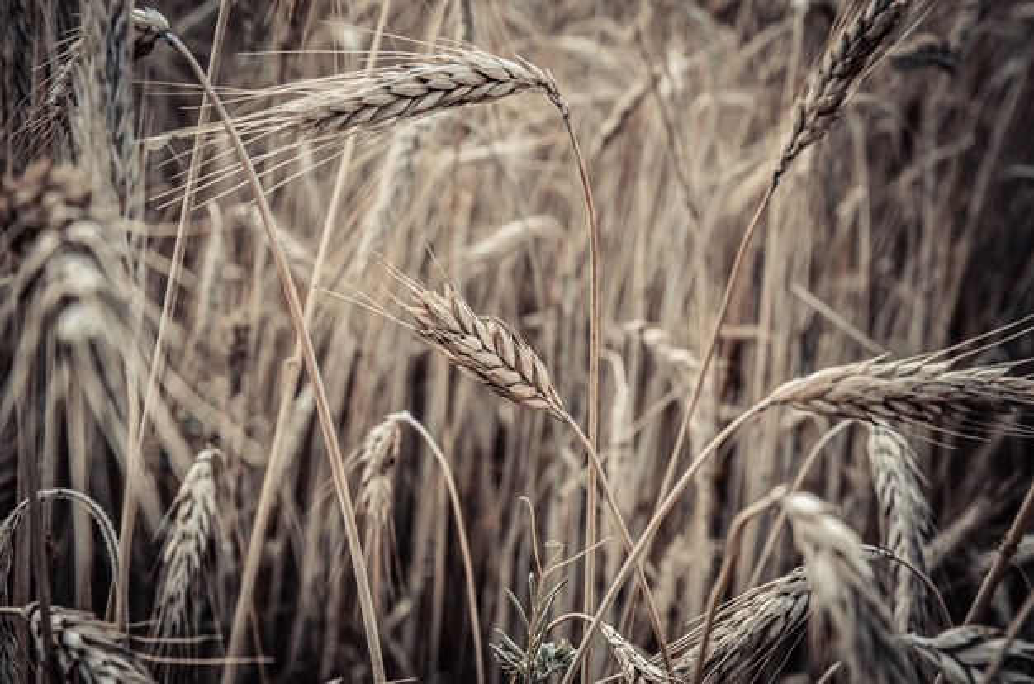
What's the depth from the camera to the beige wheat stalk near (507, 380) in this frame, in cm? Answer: Around 31.3 cm
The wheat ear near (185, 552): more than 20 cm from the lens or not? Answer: Yes
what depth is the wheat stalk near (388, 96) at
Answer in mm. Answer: Around 317 mm
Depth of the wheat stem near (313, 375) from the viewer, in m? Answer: Around 0.318 m
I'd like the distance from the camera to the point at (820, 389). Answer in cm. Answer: Around 29.6 cm
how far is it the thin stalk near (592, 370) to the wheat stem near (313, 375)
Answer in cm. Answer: Around 10.3 cm
